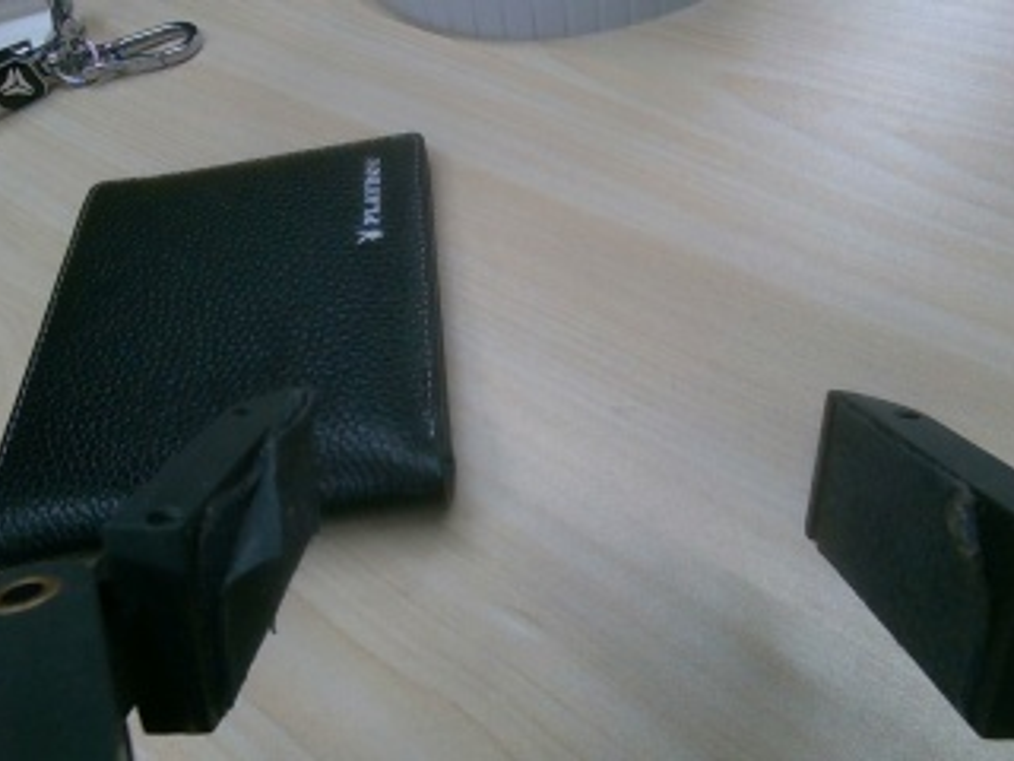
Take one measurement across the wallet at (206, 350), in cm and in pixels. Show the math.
True size ≈ 10.0 cm
Edge pixels: (27, 378), (438, 316)
Size in the image = √((438 − 27)² + (378 − 316)²) = 416 px
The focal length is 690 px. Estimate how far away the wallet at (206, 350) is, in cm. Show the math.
Depth = focal length × true size / size in the image = 690 × 10.0 / 416 = 16.6 cm
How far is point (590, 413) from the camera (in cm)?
15.6
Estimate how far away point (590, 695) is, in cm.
12.7
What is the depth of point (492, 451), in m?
0.155
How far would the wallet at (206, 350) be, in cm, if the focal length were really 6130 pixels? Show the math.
Depth = focal length × true size / size in the image = 6130 × 10.0 / 416 = 147.4 cm
